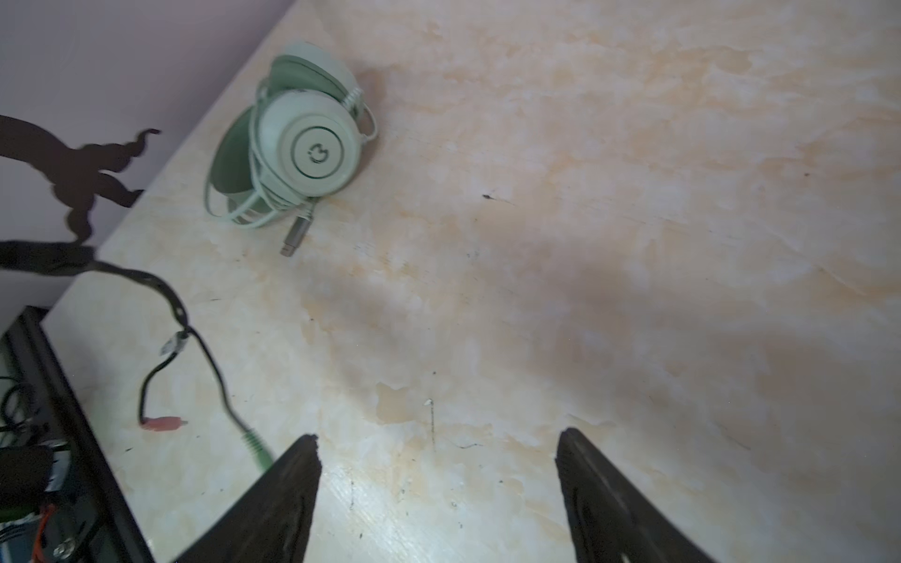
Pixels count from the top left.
Input: Is the TCP nearer the pink plug or the mint-green headset?
Output: the mint-green headset
